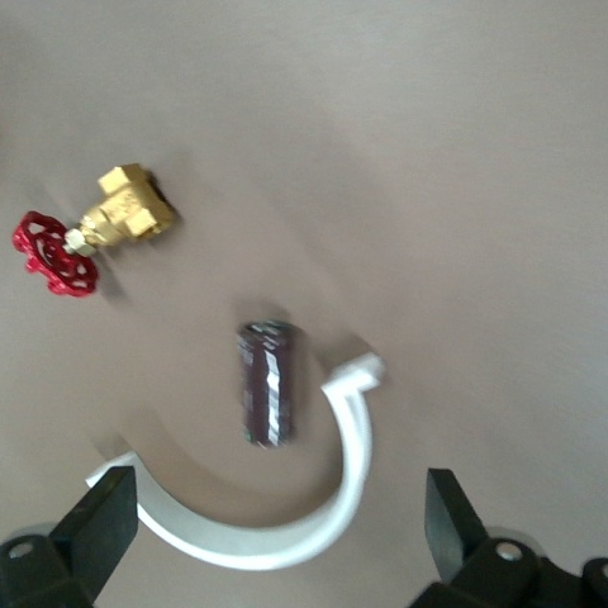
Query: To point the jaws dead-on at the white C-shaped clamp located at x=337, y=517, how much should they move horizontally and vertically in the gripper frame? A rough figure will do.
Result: right: 2 cm, down: 6 cm
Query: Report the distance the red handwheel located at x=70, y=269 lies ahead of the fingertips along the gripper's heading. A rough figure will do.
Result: 10 cm
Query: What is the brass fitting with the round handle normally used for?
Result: Controlling the flow of fluid
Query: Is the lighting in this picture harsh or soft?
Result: The lighting is fairly soft, with blurry shadows around the objects.
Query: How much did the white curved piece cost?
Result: I can't tell its price from the photo.
